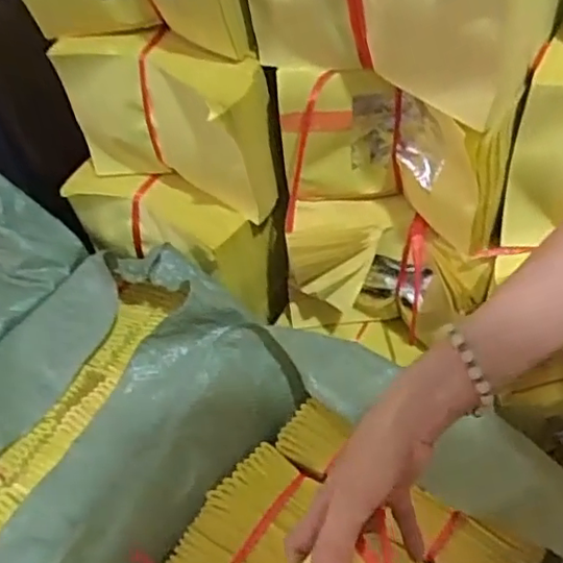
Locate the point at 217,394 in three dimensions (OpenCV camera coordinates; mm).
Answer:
(-58, 103, 598)

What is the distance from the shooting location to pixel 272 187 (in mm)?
697

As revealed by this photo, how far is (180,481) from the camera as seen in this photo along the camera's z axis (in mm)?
554

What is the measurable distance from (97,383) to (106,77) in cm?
30.7

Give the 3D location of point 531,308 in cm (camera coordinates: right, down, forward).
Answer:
(14.9, 1.6, 39.4)

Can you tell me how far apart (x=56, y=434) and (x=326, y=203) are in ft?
1.17

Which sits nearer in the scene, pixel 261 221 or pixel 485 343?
pixel 485 343

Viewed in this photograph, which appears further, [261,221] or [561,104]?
[261,221]

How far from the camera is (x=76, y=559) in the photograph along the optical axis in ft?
1.66

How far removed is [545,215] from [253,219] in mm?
287

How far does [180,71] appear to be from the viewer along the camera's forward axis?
0.63 m

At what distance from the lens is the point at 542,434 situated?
2.422 ft

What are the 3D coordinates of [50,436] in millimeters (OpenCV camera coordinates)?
(-222, 149, 631)

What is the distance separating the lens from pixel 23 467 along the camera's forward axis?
611mm

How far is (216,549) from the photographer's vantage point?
0.54 meters

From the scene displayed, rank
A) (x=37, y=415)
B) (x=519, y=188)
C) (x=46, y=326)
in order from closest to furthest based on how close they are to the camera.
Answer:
1. (x=519, y=188)
2. (x=37, y=415)
3. (x=46, y=326)

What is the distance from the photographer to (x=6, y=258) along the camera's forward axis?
74.8 centimetres

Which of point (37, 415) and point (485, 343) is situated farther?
point (37, 415)

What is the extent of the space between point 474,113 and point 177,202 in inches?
13.75

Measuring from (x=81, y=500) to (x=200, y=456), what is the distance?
0.12m

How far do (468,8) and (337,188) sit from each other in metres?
0.27

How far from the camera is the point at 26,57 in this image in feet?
3.65

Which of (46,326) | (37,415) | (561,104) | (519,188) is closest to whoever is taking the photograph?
(561,104)
